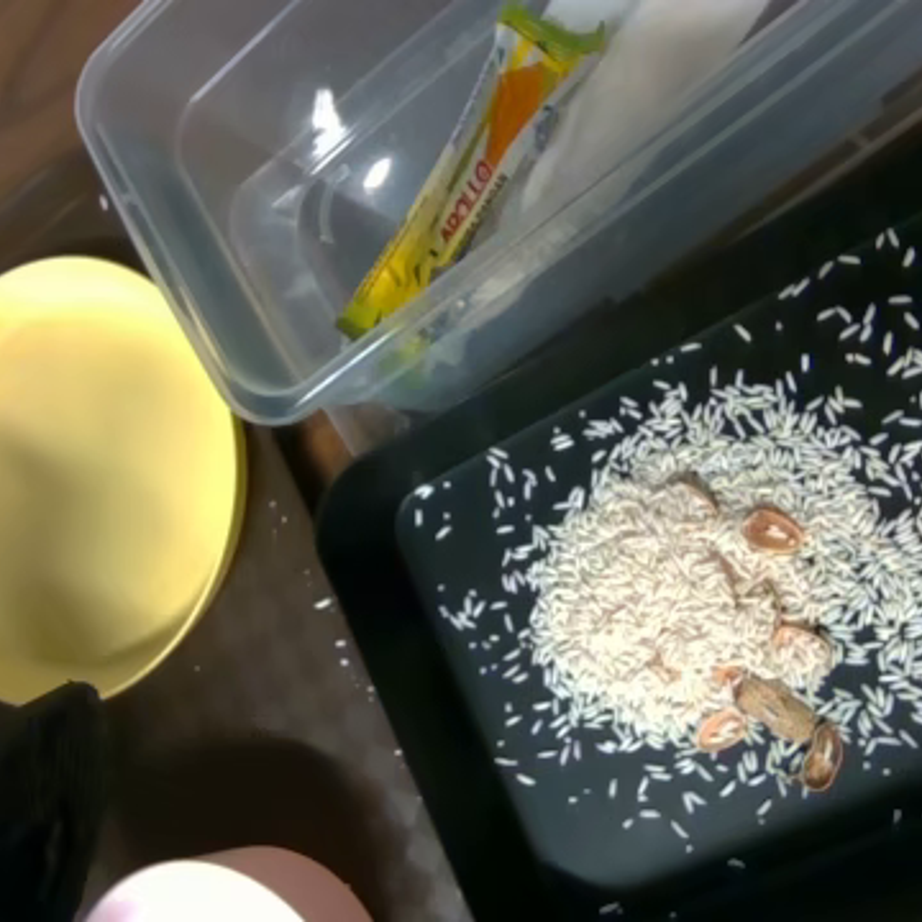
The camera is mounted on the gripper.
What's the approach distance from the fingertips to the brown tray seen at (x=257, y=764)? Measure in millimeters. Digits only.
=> 169
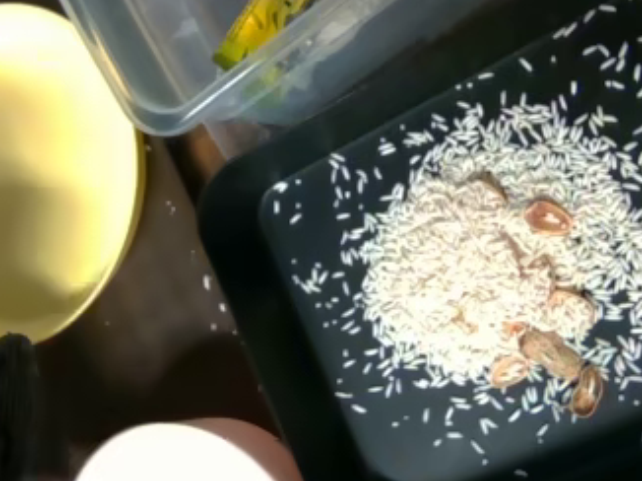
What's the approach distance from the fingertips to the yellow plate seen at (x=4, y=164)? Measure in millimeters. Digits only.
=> 251
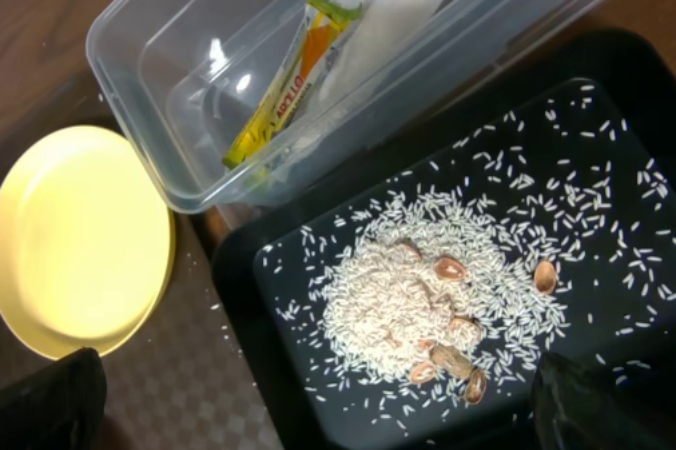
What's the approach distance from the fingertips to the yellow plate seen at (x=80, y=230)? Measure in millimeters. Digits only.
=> 252
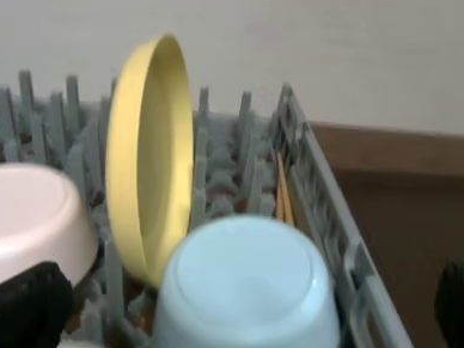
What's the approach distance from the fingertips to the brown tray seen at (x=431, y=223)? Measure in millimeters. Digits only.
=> 308
